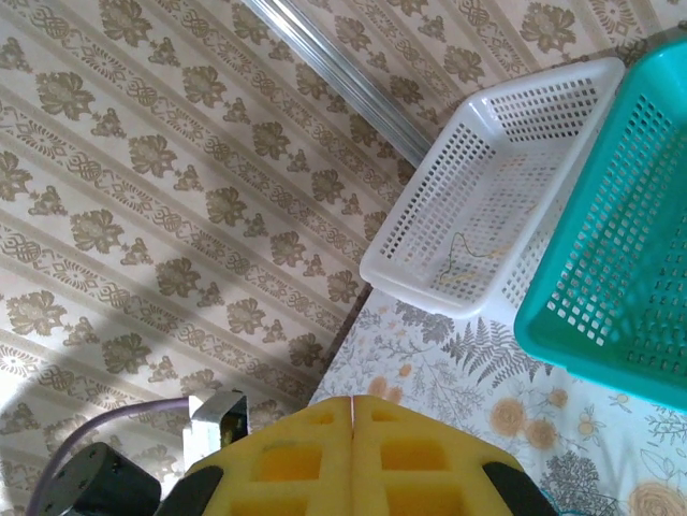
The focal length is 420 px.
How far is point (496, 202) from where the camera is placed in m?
0.64

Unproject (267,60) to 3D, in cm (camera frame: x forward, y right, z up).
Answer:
(72.0, -13.6, 34.0)

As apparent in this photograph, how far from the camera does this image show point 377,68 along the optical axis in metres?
0.74

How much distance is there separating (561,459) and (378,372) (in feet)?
0.97

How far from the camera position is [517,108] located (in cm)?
61.0

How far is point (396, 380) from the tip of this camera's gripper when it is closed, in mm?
529

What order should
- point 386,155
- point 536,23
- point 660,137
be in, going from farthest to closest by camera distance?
point 386,155, point 536,23, point 660,137

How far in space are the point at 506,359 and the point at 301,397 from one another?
0.45 metres

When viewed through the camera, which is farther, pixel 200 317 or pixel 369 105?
pixel 369 105

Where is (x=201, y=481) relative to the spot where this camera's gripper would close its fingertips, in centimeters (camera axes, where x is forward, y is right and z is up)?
(-3.3, -2.2, 0.3)

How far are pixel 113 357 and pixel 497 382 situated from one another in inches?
22.05

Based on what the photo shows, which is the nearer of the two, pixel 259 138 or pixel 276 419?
pixel 259 138

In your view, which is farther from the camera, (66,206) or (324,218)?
(324,218)

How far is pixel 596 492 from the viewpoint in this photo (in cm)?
34.8

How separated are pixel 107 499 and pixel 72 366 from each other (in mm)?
419

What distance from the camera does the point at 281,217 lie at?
2.486 feet

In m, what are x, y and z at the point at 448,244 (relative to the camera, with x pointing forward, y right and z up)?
(0.656, 0.159, 0.020)

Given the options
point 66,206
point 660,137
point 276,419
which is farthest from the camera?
point 276,419

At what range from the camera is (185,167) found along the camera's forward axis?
0.67 metres

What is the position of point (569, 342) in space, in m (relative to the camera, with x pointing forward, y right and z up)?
(0.372, 0.199, -0.076)

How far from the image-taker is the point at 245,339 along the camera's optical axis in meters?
0.74

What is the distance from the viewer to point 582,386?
402 mm

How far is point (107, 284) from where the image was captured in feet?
2.08

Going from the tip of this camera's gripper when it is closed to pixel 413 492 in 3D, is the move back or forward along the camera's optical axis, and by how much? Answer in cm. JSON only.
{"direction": "back", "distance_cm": 3.4}

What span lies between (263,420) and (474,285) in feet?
1.53

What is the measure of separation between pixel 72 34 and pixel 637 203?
74.7 centimetres

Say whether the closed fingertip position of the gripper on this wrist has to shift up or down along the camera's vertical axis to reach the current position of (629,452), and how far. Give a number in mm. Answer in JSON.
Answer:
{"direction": "down", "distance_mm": 127}
